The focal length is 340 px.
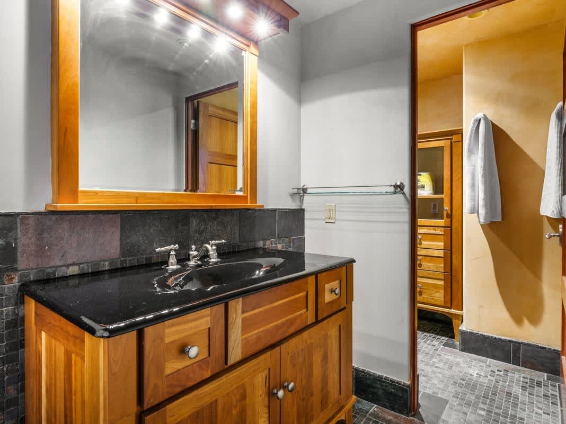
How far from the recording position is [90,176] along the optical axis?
1124 millimetres

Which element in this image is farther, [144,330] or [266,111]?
[266,111]

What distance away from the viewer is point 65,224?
107cm

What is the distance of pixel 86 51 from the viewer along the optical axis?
3.62ft

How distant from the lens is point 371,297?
1.83m

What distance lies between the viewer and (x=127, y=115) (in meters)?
1.24

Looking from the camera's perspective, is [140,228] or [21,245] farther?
[140,228]

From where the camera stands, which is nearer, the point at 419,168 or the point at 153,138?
the point at 153,138

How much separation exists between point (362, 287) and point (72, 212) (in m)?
1.42

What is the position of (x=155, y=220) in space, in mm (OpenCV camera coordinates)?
(-504, 35, 1317)

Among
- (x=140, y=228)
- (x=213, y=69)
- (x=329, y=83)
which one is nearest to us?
(x=140, y=228)

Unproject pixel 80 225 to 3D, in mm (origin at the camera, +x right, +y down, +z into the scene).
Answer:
(-670, 44, 1100)

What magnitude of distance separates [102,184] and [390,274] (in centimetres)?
139

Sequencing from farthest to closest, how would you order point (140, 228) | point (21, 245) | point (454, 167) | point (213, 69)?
point (454, 167) → point (213, 69) → point (140, 228) → point (21, 245)

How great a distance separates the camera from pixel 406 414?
1704mm

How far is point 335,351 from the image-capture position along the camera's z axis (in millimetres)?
1368

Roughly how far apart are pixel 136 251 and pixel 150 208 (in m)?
0.17

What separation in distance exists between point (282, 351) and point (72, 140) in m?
0.96

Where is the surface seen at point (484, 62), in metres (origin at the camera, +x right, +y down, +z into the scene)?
(1.40, -1.04, 2.37)

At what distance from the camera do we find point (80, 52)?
108cm

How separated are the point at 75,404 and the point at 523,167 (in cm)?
263

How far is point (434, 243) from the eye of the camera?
2.83 m

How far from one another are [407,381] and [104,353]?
5.11ft
